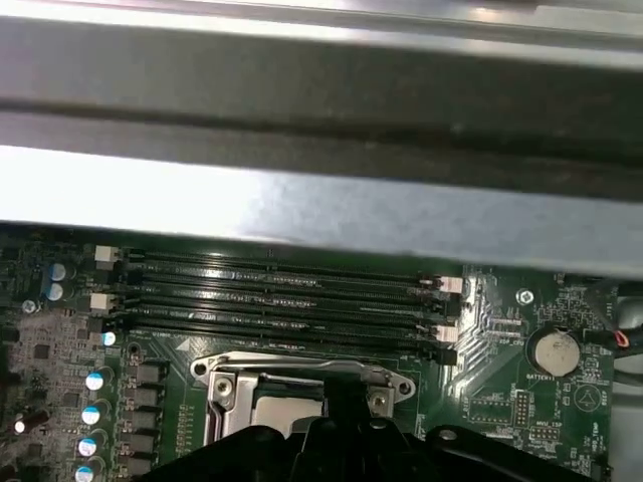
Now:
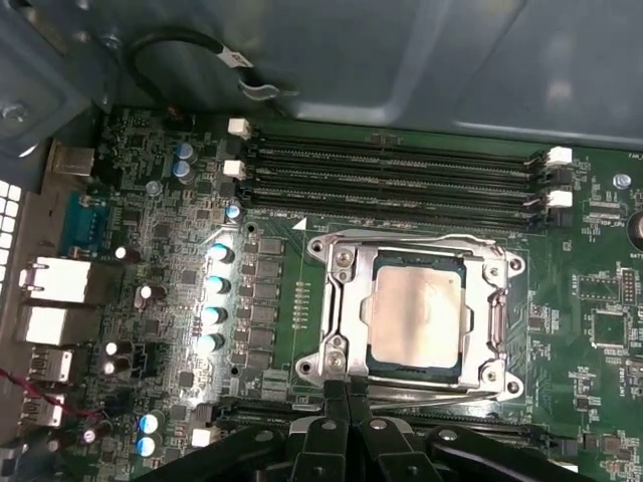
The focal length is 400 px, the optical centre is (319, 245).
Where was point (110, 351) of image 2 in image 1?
out of view
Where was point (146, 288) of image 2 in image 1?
[19, 423]
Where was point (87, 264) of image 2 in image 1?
out of view
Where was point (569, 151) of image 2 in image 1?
[460, 281]
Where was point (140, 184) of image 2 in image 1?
[17, 301]
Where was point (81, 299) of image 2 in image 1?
out of view
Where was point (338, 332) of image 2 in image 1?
hidden
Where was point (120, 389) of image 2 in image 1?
out of view
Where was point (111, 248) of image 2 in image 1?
out of view
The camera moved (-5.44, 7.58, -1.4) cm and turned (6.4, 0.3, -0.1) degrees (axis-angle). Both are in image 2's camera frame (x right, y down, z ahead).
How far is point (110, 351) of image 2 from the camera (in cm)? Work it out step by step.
Same point in image 1: out of view, so can't triangulate
Estimated depth ≈ 16.9 cm
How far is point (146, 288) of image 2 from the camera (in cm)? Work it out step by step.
Same point in image 1: (19, 423)
Lens distortion: small
With the camera's turn undone = (19, 423) rotated by (-6.4, -0.3, 0.1) degrees = (-3, 480)
Parallax in y = 480 - 288 = 192 px
Pixels from centre = 480 - 245 = 235 px
Depth = (focal length · move down - pixels from centre · move ahead) / parallax = (400 · 7.58 - 235 · (-1.4)) / 192 = (3032 - (-329)) / 192 = 3361 / 192 = 17.5 cm
